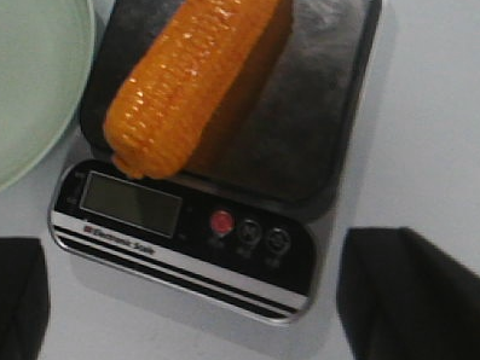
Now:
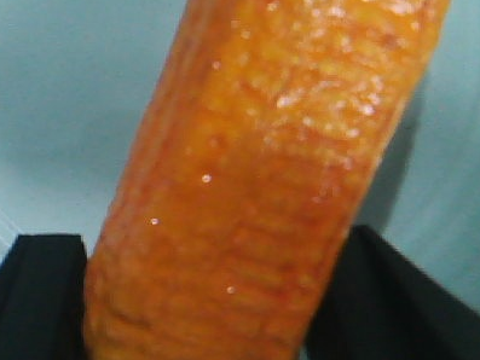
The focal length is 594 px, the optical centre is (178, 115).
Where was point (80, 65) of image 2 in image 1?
out of view
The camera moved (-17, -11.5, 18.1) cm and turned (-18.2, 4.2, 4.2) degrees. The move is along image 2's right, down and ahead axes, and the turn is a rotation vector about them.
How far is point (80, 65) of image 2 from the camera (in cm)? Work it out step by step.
Match in image 1: out of view, so can't triangulate
Depth by eye ≈ 17.1 cm
